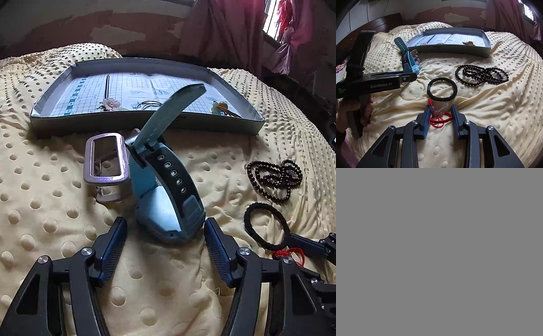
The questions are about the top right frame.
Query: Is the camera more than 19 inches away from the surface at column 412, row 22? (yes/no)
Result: Yes
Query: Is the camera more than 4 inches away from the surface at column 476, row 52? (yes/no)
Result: Yes
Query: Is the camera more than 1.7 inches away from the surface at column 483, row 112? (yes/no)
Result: Yes
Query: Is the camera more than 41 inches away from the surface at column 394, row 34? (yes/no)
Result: No
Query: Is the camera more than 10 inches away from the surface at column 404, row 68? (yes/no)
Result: No
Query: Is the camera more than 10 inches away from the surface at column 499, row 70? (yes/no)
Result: No
